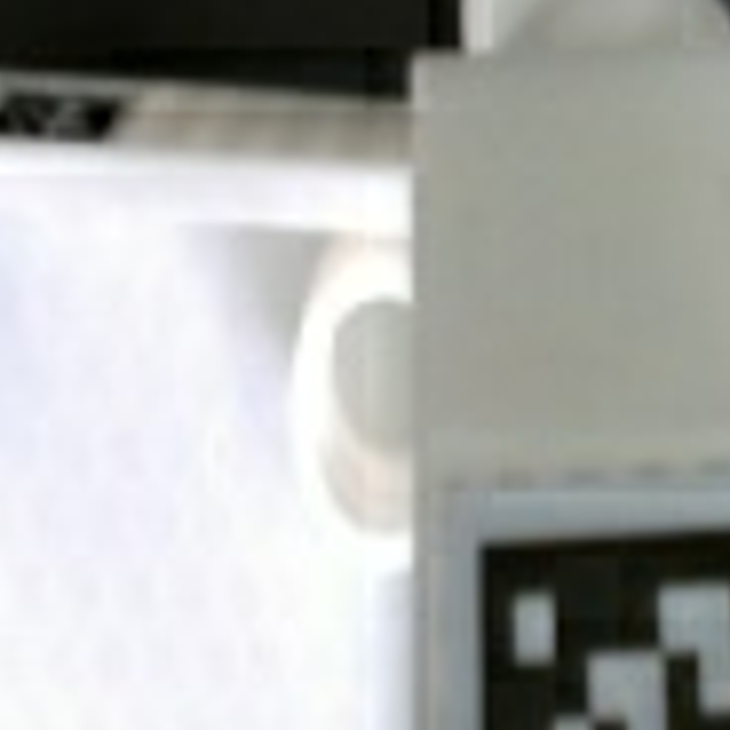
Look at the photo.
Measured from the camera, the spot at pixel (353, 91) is 23.9 cm away.
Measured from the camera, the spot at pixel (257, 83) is 24.1 cm away.
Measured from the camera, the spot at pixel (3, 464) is 25.7 cm away.
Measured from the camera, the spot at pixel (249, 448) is 25.3 cm away.
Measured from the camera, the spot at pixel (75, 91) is 23.6 cm away.
